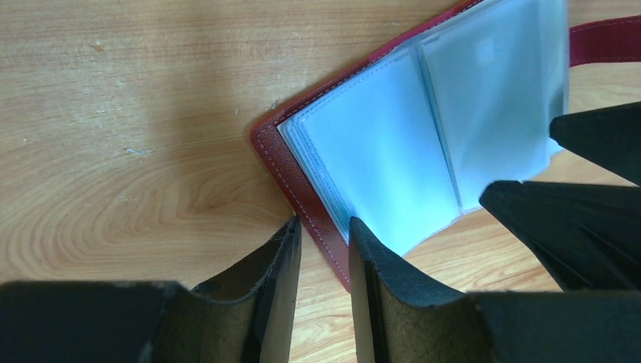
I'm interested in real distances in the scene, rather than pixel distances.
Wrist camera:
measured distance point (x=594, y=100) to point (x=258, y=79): 20.8 centimeters
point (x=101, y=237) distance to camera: 12.2 centimeters
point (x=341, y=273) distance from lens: 17.1 centimeters
